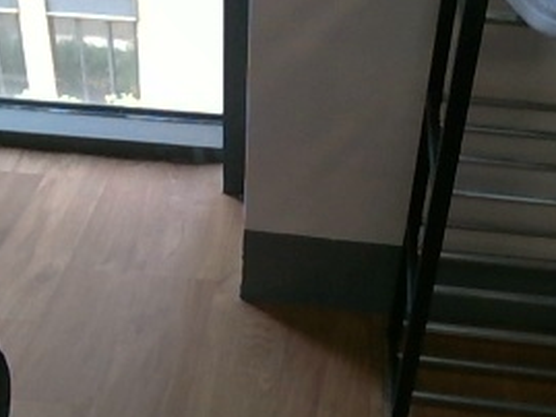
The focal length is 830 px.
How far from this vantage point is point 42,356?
923mm

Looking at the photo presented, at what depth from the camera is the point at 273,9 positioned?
0.780 m

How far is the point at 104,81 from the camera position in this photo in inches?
55.19

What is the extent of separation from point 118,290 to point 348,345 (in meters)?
0.291

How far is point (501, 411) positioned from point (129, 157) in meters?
0.708

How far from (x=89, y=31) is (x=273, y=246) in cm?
59.9

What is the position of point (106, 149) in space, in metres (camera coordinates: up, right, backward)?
(0.095, -0.277, -1.325)

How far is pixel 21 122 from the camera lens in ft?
4.442

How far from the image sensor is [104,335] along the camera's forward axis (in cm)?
95.1

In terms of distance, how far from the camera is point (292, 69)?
82.2cm

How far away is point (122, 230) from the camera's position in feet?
3.670

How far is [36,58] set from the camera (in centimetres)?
139.6

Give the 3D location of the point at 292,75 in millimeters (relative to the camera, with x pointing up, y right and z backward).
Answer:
(134, 14, -825)

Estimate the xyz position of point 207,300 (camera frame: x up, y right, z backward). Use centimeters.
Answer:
(-11.1, -8.6, -100.3)

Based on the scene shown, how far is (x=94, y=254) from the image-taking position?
1.074 meters
